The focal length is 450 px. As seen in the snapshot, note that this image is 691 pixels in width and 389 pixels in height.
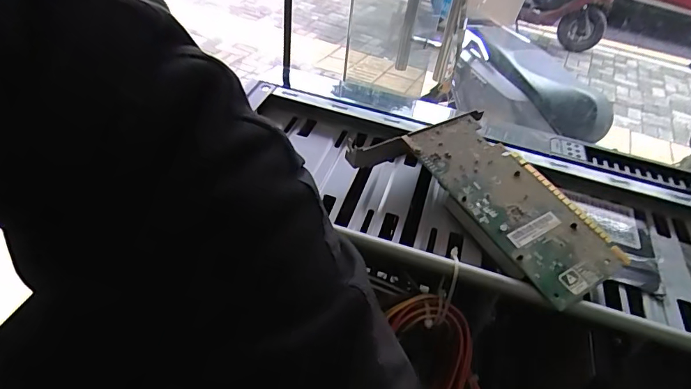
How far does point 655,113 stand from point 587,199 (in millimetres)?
2477

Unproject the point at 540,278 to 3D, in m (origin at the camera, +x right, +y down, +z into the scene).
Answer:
(0.108, 0.047, 0.249)

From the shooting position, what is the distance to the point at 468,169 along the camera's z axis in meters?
0.294

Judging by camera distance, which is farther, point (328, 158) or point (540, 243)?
point (328, 158)

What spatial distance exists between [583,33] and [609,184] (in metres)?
2.638

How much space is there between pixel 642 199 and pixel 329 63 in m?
2.608

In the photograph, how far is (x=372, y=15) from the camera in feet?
8.640

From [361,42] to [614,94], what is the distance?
145.7 cm

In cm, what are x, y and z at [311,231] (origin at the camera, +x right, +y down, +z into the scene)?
(-1.5, 1.6, 19.7)

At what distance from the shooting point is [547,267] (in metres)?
0.254

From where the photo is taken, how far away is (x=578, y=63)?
8.380 ft

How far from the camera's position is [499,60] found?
158.3 centimetres

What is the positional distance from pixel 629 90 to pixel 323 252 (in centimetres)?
272.9

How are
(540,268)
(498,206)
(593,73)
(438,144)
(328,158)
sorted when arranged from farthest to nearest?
1. (593,73)
2. (328,158)
3. (438,144)
4. (498,206)
5. (540,268)

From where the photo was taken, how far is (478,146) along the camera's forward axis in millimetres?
308

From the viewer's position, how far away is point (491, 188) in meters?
0.286

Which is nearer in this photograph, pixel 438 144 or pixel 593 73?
pixel 438 144

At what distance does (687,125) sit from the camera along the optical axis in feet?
7.139

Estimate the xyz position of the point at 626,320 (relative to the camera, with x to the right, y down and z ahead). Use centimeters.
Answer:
(15.0, 6.7, 24.0)

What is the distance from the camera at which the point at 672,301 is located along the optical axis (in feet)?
0.860

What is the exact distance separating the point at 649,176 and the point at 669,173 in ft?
0.070

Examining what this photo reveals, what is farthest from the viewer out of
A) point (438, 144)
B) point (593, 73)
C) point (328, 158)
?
point (593, 73)

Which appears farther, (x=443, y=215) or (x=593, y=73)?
(x=593, y=73)
